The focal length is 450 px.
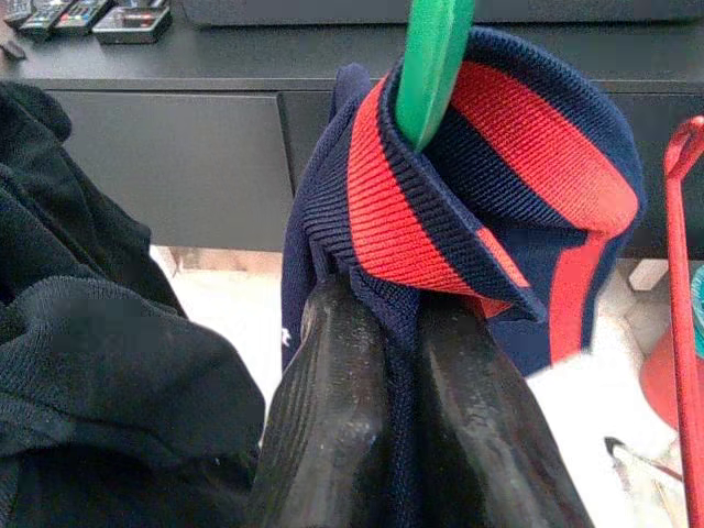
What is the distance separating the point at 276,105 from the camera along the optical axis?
57.2cm

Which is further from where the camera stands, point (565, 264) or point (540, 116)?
point (565, 264)

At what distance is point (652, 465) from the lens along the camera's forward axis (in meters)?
0.758

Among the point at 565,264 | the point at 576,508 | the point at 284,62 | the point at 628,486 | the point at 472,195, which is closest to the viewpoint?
the point at 576,508

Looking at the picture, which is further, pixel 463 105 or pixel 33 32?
pixel 33 32

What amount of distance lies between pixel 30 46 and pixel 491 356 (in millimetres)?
848

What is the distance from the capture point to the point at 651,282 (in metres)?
0.971

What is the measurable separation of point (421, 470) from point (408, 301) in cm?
2.5

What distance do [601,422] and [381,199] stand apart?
92.3 centimetres

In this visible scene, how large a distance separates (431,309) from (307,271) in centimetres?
4.3

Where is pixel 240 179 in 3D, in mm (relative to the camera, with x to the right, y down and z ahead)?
(-179, -126, 674)

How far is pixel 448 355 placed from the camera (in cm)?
6.3

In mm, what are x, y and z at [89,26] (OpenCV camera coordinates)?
(-415, -363, 680)

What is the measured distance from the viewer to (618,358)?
89.2 cm

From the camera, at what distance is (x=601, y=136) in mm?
70

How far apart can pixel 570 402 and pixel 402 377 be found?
2.959 ft

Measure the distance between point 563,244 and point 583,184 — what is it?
1.7 centimetres

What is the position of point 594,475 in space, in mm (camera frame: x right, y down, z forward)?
(404, 366, 759)

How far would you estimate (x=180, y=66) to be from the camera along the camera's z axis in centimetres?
59.6

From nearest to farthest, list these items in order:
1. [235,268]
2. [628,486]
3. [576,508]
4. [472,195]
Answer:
[576,508], [472,195], [628,486], [235,268]

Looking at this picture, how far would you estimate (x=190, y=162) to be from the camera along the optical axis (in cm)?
65.9

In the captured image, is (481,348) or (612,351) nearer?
(481,348)

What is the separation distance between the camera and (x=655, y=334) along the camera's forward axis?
3.015 ft
